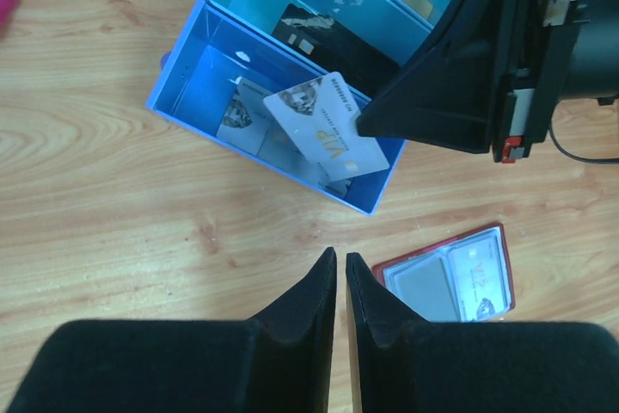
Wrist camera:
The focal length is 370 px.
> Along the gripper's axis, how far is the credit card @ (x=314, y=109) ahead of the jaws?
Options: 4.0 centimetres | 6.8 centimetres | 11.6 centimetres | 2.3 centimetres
11.6 centimetres
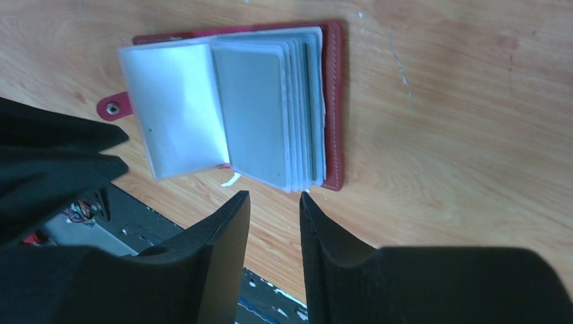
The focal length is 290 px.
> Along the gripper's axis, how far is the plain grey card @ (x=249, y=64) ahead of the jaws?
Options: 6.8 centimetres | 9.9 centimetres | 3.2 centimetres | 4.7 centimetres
6.8 centimetres
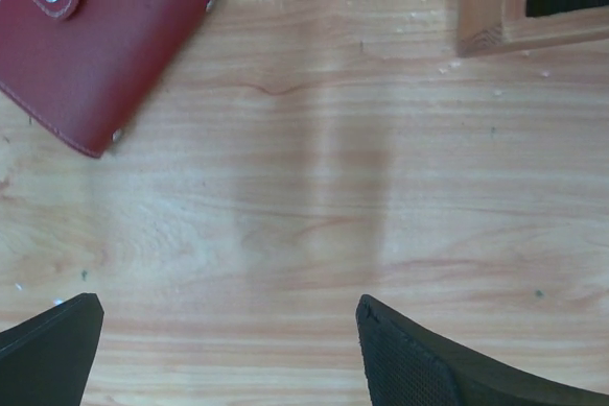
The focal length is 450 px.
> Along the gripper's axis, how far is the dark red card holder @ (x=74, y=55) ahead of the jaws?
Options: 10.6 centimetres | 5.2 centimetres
10.6 centimetres
